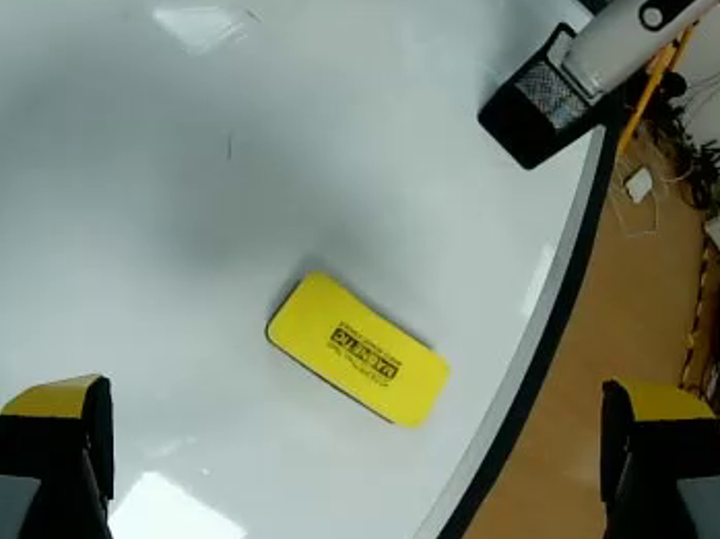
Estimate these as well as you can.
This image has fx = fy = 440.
From the viewpoint of this photo, pixel (x=718, y=124) is 184 centimeters away.
From the viewpoint of this photo, pixel (x=558, y=399) is 129 centimeters away.
From the viewpoint of this photo, pixel (x=403, y=492) is 27 centimeters away.
